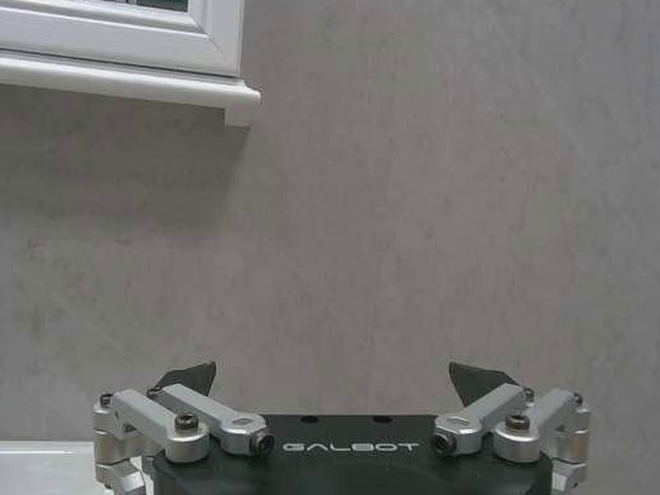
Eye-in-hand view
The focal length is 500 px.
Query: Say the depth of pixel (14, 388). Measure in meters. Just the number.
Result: 0.498
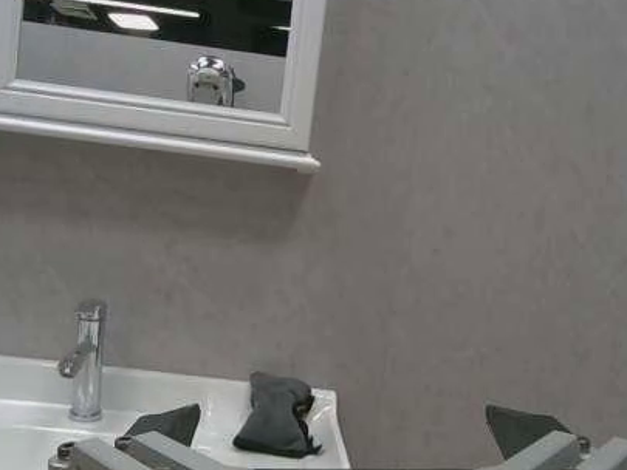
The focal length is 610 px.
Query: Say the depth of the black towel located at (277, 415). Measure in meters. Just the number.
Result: 0.894
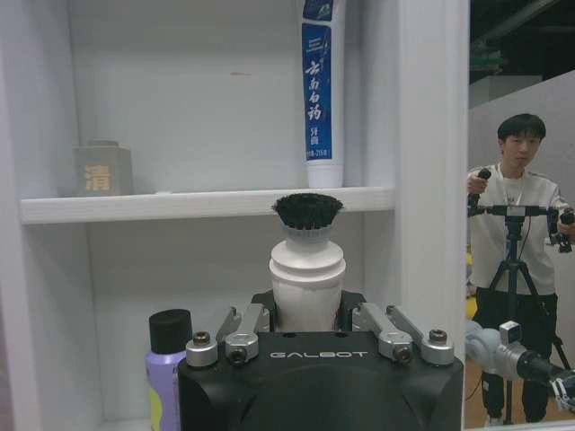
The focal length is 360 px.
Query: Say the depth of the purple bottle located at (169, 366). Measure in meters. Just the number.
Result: 0.262
